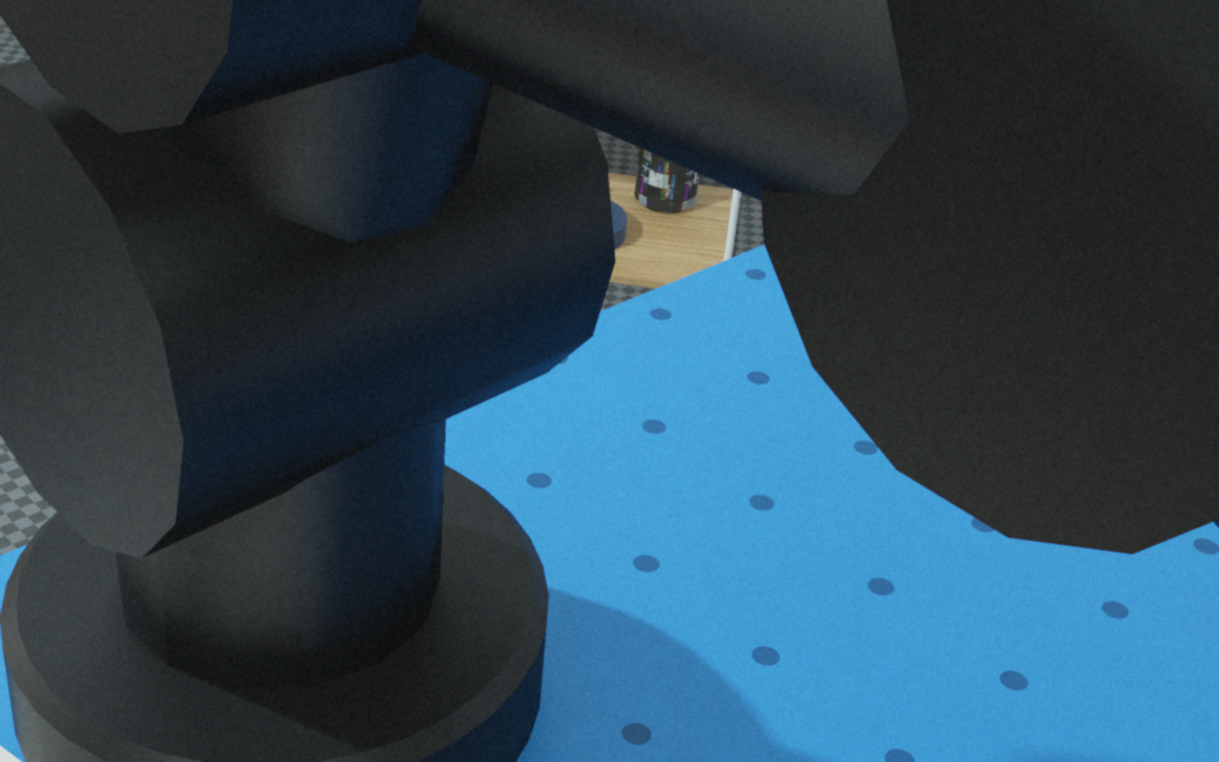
Prompt: From where this photo was taken, how far away is the spot at pixel <62, 551>?
Response: 43.2 centimeters

Prompt: Is the spot at pixel <451, 330> at less than 90 centimeters from the camera? True or false?
Response: true

Prompt: From the viewpoint of this shot, is the spot at pixel <449, 207> under 87 centimeters away? True or false?
Response: true

Prompt: So which is further, the spot at pixel <300, 715> or the spot at pixel <991, 120>?
Response: the spot at pixel <300, 715>

Prompt: From the camera, how far is the spot at pixel <436, 435>?
Response: 39.7 centimeters

Prompt: Say the depth of the spot at pixel <231, 424>.
Response: 32.4 centimeters

